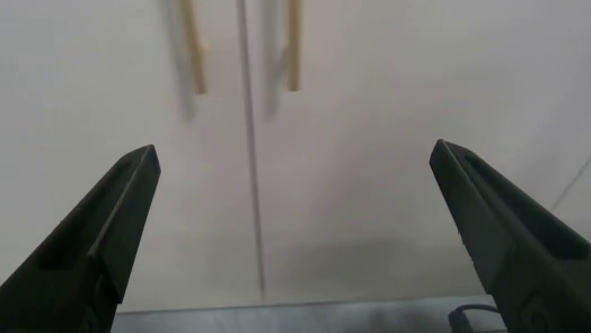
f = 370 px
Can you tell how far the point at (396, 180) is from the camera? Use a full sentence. In camera coordinates, the point at (396, 180) has a depth of 45.3 cm.
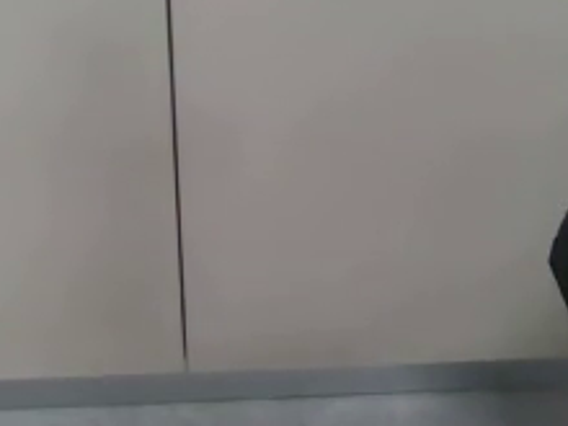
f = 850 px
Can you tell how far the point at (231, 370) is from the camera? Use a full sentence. In camera coordinates, the point at (231, 370) has a depth of 84.2 cm.
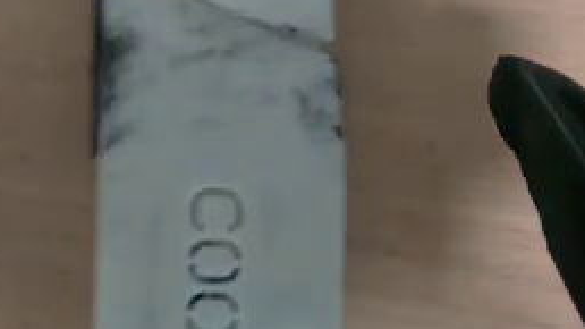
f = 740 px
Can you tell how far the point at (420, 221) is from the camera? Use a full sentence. In camera coordinates, the point at (420, 221) has a depth of 16.6 cm.
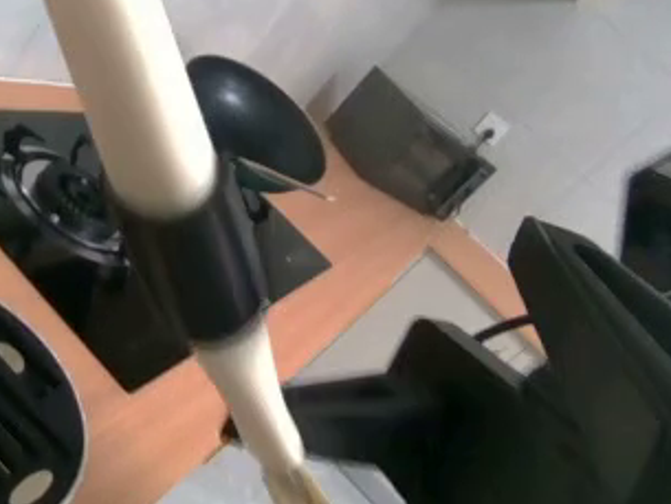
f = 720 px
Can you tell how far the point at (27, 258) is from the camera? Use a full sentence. In camera coordinates, the point at (27, 258) has a depth of 66.4 cm.
